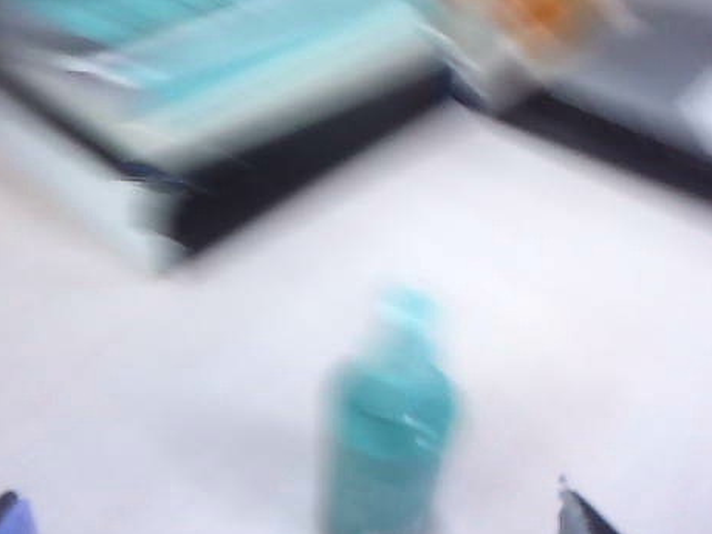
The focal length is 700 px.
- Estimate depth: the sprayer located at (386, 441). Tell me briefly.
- Depth: 223 mm.
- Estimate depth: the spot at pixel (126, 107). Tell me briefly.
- Depth: 371 mm.
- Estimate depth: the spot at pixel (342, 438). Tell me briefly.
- Depth: 228 mm.
